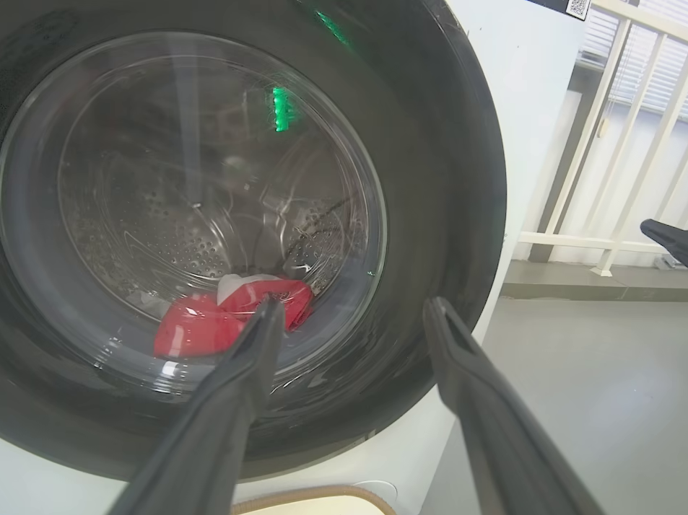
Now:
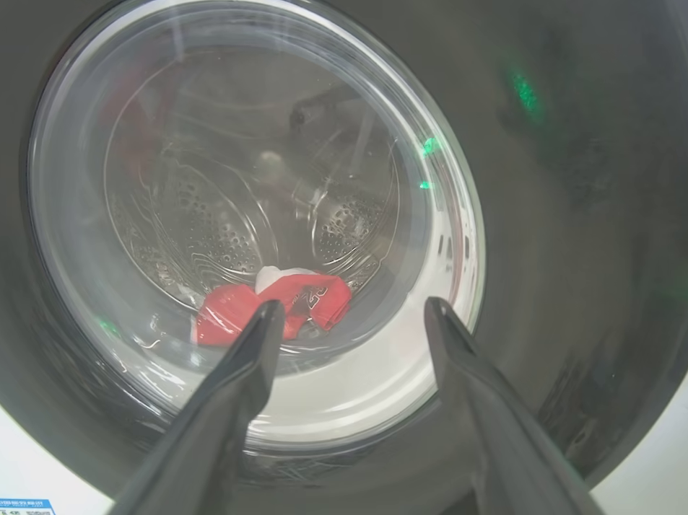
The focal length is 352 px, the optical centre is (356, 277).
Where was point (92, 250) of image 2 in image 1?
[43, 264]
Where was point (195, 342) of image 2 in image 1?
[156, 351]
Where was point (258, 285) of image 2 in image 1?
[220, 294]
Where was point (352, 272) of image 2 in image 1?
[316, 277]
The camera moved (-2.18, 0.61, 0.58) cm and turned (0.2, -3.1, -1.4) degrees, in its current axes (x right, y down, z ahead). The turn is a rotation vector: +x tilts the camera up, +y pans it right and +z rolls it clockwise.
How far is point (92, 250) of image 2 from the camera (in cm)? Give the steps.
In image 1: (43, 264)
Lens distortion: too large to triangulate
Depth ≈ 28.5 cm
